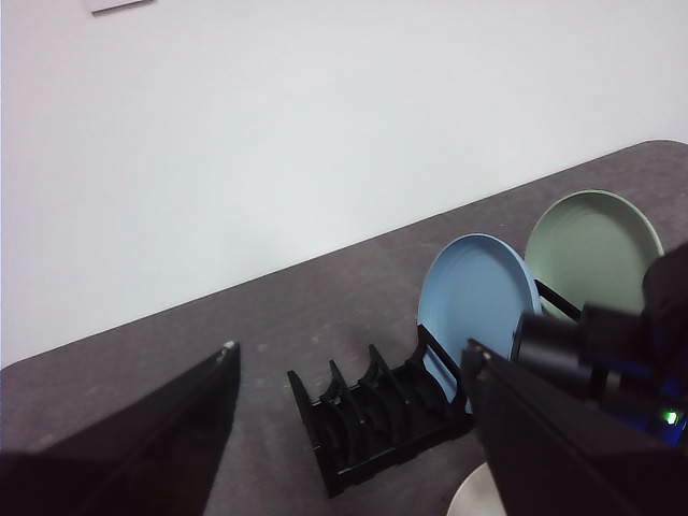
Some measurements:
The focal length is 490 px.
(1) From the spot at x=617, y=353, how far is the light blue plate @ x=474, y=302? Report lengths in cm.
Solution: 31.3 cm
(2) How far is the light blue plate @ x=474, y=302 from where the picture was taken? Report lengths in cm.
Solution: 58.4 cm
(3) What's the camera's distance to the spot at x=617, y=353? Report lengths in cm.
Solution: 27.0 cm
(4) Distance between the spot at x=582, y=82 and the spot at x=291, y=375 please
Report lengths in cm.
Solution: 79.3 cm
(5) how far is the spot at x=74, y=232 from the spot at x=497, y=382 in real life
Report lengths in cm.
Solution: 81.7 cm
